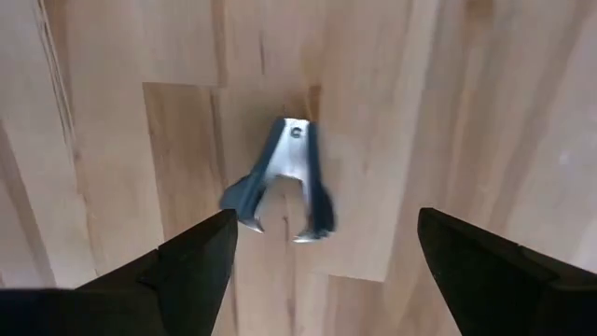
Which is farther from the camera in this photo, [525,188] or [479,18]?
[525,188]

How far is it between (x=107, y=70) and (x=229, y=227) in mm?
117

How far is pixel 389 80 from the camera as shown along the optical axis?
13.4 cm

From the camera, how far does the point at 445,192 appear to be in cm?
14.8

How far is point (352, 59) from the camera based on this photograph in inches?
5.24

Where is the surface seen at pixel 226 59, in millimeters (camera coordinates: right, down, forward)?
(-36, -51, 141)

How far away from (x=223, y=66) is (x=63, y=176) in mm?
125

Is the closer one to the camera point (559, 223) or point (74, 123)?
point (559, 223)

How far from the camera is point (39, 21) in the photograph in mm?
148

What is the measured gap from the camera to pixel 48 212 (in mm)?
192

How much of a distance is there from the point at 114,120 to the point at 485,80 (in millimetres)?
184

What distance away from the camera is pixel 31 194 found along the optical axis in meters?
0.189

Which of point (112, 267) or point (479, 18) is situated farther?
point (112, 267)

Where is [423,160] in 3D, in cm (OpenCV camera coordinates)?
(5.8, -0.4, 14.4)

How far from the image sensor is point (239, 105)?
0.487ft

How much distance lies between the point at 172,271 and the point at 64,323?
0.026 meters

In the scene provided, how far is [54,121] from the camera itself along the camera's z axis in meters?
0.167

